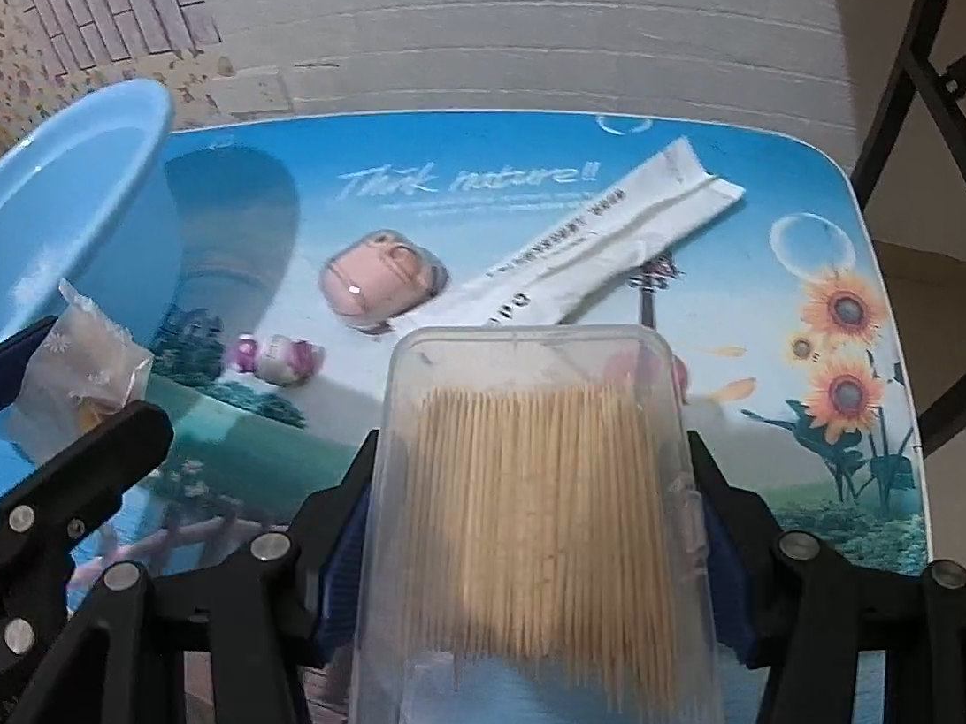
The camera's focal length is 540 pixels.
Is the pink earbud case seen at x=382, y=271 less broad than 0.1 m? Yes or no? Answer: Yes.
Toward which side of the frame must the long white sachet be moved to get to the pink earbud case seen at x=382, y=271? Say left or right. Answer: Left.
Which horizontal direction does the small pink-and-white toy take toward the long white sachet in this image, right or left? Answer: Right.
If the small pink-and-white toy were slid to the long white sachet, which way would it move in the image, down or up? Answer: Up.
